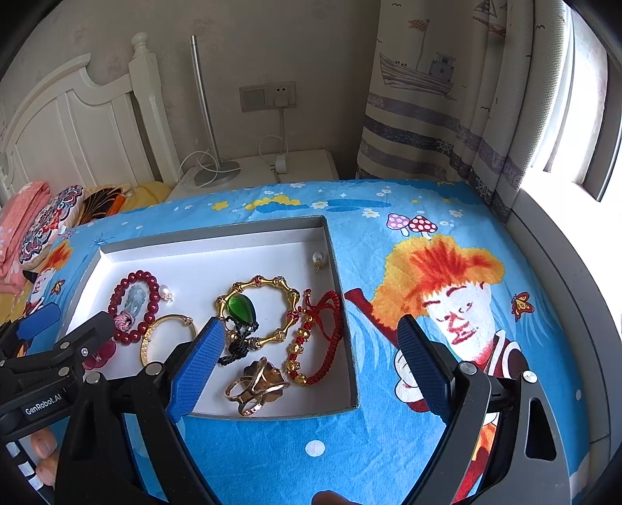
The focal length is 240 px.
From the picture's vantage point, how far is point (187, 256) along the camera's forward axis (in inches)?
9.39

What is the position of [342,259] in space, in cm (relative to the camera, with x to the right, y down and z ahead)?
(2.9, 0.3, 23.1)

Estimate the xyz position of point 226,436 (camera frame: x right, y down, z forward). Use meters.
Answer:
(-0.059, 0.125, 0.123)

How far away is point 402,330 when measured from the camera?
0.327 ft

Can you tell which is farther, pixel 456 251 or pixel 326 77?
pixel 326 77

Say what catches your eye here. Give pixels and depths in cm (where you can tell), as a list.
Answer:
- striped curtain [447, 101]: 35.3 cm
- plain gold bangle [147, 338]
- red cord bracelet [327, 338]
- green stone [241, 307]: 18.6 cm
- dark red bead bracelet [150, 307]
- grey-rimmed white tray [285, 261]: 22.8 cm

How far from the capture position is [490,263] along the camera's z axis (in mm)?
217

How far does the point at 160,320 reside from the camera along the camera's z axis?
0.179m

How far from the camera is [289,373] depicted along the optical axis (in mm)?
154

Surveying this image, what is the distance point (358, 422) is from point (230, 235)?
0.661ft

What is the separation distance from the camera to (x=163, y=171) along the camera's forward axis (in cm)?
68.9

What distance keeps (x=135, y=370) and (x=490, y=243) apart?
0.403 metres

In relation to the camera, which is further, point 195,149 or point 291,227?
point 195,149

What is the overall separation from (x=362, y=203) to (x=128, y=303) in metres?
0.291

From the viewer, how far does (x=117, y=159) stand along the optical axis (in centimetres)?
62.5

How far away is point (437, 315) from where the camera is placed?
0.596ft

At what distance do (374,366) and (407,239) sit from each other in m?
0.143

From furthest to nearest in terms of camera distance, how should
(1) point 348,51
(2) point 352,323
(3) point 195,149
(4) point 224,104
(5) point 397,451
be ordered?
(3) point 195,149, (4) point 224,104, (1) point 348,51, (2) point 352,323, (5) point 397,451
